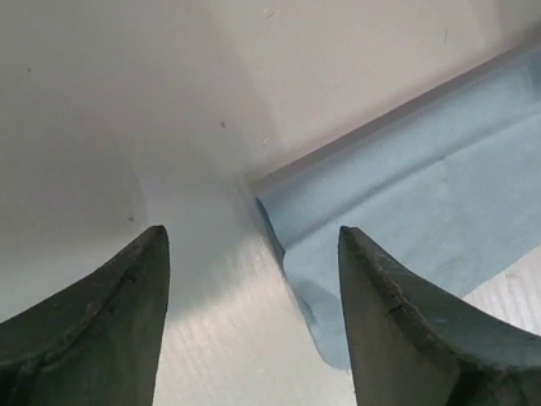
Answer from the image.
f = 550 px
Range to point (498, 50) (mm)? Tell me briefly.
Roughly 194 mm from the viewpoint.
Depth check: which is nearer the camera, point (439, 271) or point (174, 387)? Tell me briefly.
Point (174, 387) is nearer the lens.
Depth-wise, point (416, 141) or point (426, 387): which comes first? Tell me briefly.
Point (426, 387) is closer.
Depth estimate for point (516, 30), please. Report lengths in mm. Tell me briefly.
Point (516, 30) sits about 196 mm away.
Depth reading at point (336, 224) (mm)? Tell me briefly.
Roughly 180 mm from the viewpoint.
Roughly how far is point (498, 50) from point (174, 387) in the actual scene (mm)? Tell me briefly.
About 158 mm.
